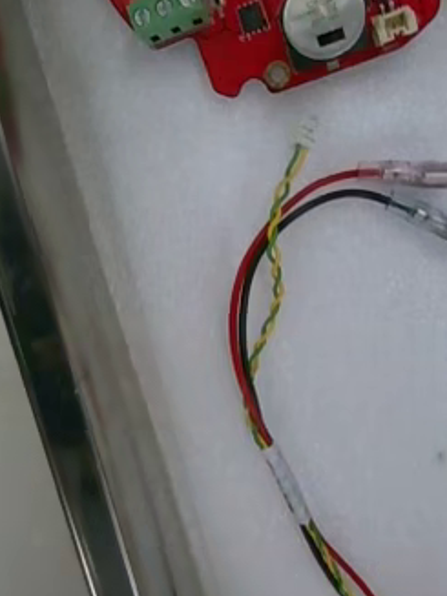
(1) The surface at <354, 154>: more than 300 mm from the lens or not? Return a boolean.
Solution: False
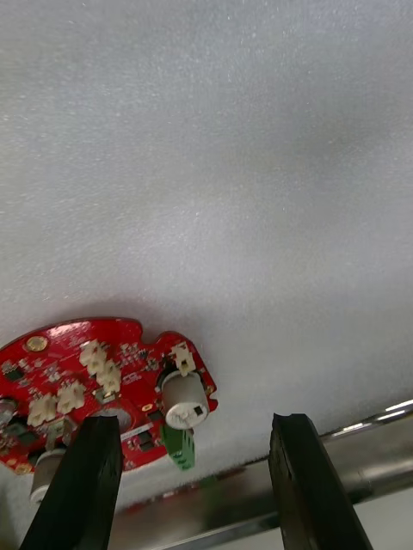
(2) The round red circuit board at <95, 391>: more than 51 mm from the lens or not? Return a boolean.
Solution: True
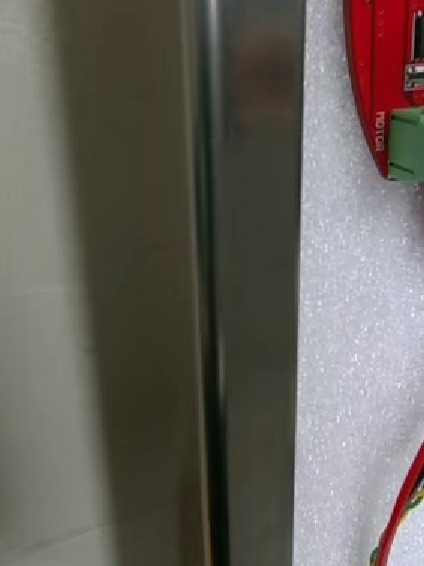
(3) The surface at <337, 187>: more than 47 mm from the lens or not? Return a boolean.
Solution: True
